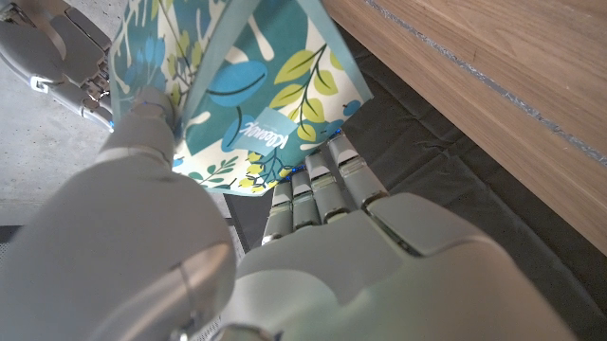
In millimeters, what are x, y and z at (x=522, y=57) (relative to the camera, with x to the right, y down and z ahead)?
(258, -126, 246)

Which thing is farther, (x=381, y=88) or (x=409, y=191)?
(x=381, y=88)

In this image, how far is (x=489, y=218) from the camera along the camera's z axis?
0.50 meters

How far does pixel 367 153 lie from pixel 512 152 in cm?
33.1

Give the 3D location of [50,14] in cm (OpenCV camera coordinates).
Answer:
(-29.1, -17.3, 25.0)

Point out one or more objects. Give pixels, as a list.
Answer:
- printed box (246, 104)

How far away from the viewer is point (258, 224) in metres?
0.88

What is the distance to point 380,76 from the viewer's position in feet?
2.27

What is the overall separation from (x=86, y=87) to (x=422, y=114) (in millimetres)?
714

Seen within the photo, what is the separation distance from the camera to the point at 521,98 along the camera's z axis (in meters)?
0.29

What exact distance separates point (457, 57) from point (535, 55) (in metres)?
0.13

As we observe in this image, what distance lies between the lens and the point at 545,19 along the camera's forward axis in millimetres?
197

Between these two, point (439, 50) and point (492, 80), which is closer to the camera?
point (492, 80)

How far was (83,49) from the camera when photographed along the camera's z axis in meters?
0.27

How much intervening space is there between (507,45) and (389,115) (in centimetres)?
41.0

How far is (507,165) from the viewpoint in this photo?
1.550 ft

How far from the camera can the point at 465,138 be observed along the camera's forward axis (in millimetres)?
549

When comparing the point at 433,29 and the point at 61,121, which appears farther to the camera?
the point at 61,121
